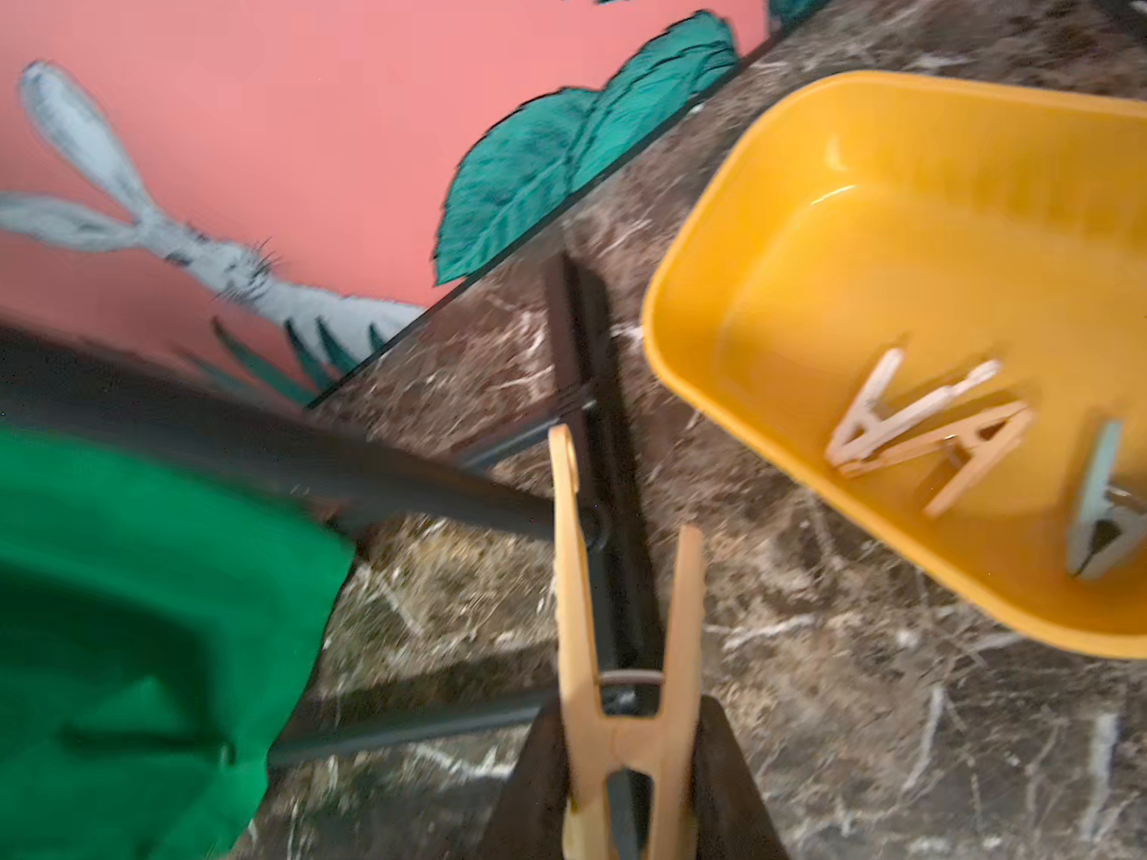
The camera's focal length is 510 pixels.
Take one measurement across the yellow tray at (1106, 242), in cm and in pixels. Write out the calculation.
Real size ≈ 18.0 cm
Edge pixels: (979, 606), (1038, 91)
Size in the image = √((1038 − 979)² + (606 − 91)²) = 518 px
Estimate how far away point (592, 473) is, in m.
0.294
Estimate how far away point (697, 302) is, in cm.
29.1
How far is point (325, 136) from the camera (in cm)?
38.4
